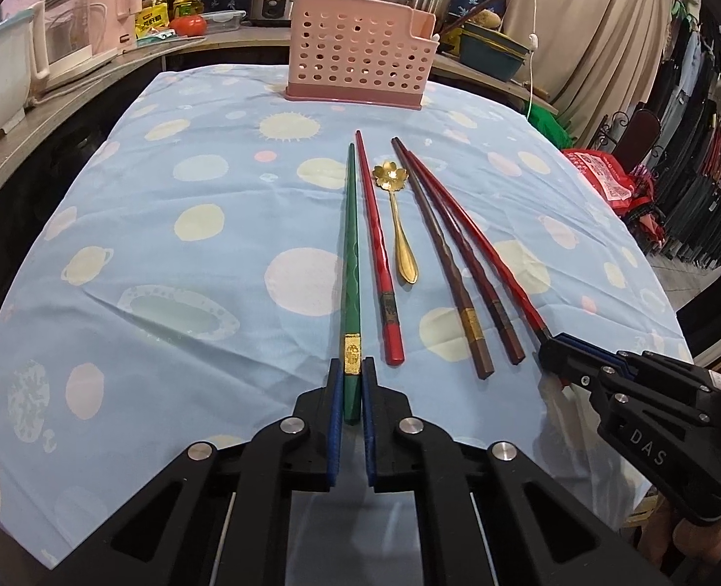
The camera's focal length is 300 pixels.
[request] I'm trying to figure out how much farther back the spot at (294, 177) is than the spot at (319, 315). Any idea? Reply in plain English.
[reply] That's about 6.4 cm.
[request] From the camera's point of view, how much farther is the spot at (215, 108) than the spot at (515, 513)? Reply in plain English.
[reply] 24.0 cm more distance.
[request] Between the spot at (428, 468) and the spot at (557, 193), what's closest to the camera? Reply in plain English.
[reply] The nearer one is the spot at (428, 468).
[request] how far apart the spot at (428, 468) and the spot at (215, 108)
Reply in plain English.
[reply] 38.8 cm
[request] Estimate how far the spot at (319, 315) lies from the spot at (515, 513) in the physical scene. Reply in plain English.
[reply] Approximately 12.5 cm.
